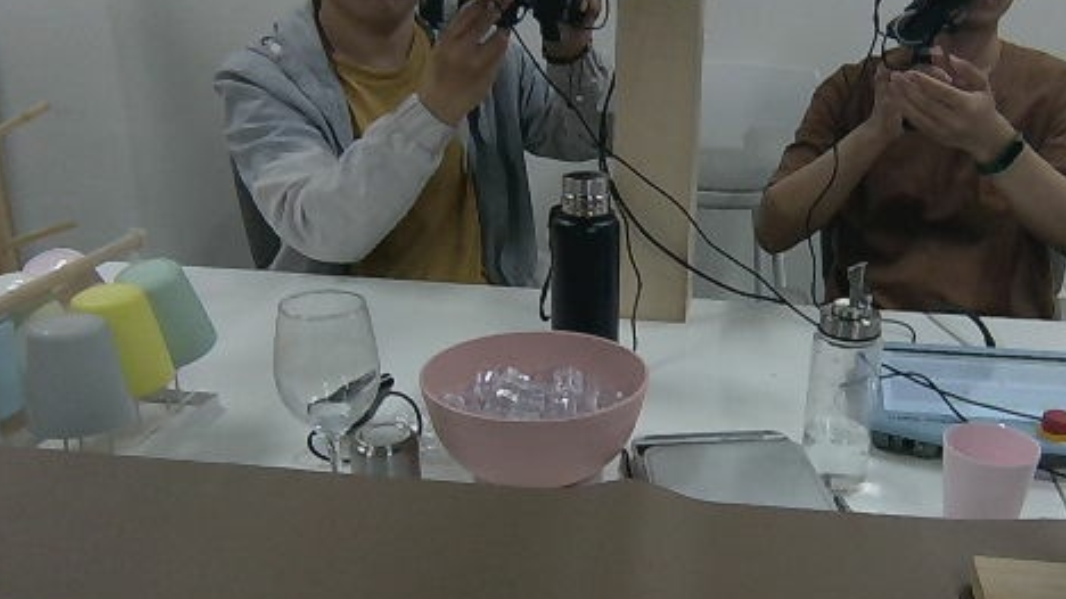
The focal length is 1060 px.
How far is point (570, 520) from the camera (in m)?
0.675
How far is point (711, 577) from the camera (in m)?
0.624
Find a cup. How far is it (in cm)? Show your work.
Position in the image: (989, 461)
Edges: (944, 470), (1032, 470)
Size in the image = 1032 − 944 = 88 px
Actual size ≈ 6.6 cm
Distance from the camera = focal length × actual size / size in the image = 1060 × 6.6 / 88 = 79.5 cm
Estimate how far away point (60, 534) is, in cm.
64.1
